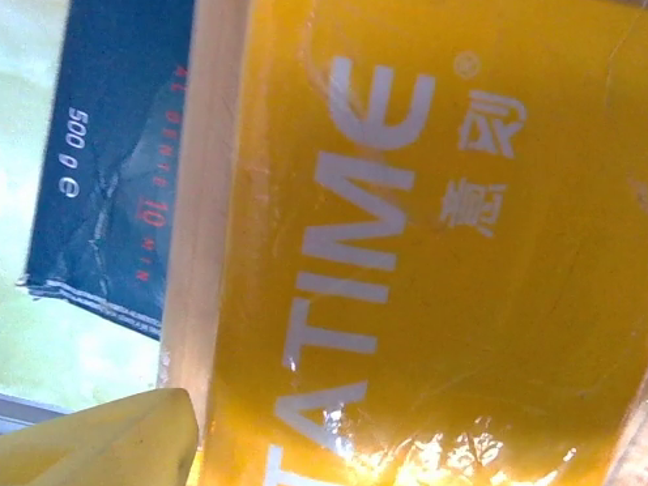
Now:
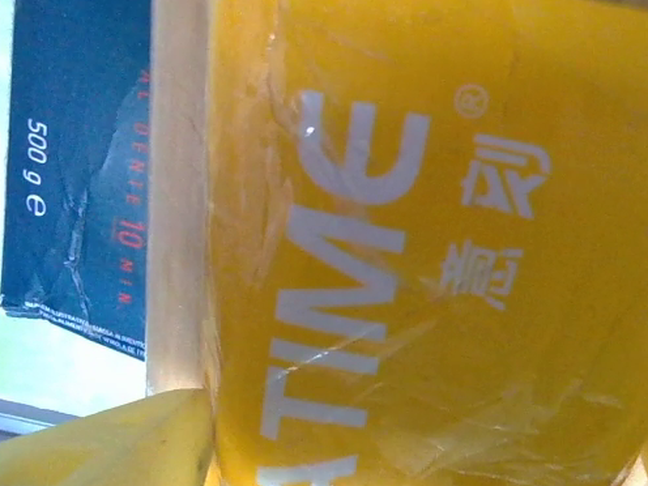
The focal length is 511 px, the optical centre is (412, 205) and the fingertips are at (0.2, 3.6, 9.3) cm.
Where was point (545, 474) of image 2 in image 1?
[528, 392]
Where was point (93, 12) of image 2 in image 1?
[138, 16]
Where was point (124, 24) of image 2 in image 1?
[165, 27]
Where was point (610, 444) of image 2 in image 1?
[583, 361]
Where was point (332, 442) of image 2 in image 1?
[345, 368]
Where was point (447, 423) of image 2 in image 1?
[445, 345]
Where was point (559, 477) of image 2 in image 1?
[540, 394]
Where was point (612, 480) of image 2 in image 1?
[585, 395]
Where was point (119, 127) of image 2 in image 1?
[152, 115]
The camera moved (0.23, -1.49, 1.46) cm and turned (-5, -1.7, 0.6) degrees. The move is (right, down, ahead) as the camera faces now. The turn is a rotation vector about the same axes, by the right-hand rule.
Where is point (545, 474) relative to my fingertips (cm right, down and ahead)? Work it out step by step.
In image 1: (528, 392)
Lens distortion: small
With the camera's turn undone = (528, 392) rotated by (5, 1.7, -0.6) degrees = (542, 343)
Disparity in y = 343 - 474 = -131 px
Pixels from centre = 343 - 205 = 138 px
Depth = (focal length * move down - pixels from centre * move ahead) / disparity = (511 * (-1.49) - 138 * 1.46) / (-131) = (-761.39 - 201.48) / (-131) = -962.87 / (-131) = 7.4 cm
Right of the camera = (x - centre x) * depth / focal length = (545 - 412) * 7.4 / 511 = 1.9 cm
Down from the camera = (y - centre y) * depth / focal length = (474 - 205) * 7.4 / 511 = 3.9 cm
From the fingertips = (right, down, depth) - fingertips = (1.9, 3.9, 7.4) - (0.2, 3.6, 9.3) = (1.7, 0.3, -1.9) cm
Would closing now pinch that exact spot? yes
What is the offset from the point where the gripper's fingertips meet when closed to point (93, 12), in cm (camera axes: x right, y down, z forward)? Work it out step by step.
In image 1: (138, 16)
Lens distortion: small
With the camera's turn undone = (138, 16) rotated by (5, 1.7, -0.6) degrees = (145, -30)
Disparity in x = 145 - 93 = 52 px
Pixels from centre = 145 - 412 = -267 px
Depth = (focal length * move right - pixels from centre * move ahead) / disparity = (511 * 0.23 - (-267) * 1.46) / 52 = (117.53 - (-389.82)) / 52 = 507.35 / 52 = 9.8 cm
Right of the camera = (x - centre x) * depth / focal length = (93 - 412) * 9.8 / 511 = -6.1 cm
Down from the camera = (y - centre y) * depth / focal length = (12 - 205) * 9.8 / 511 = -3.7 cm
From the fingertips = (right, down, depth) - fingertips = (-6.1, -3.7, 9.8) - (0.2, 3.6, 9.3) = (-6.3, -7.3, 0.5) cm
Would closing now pinch that exact spot? no
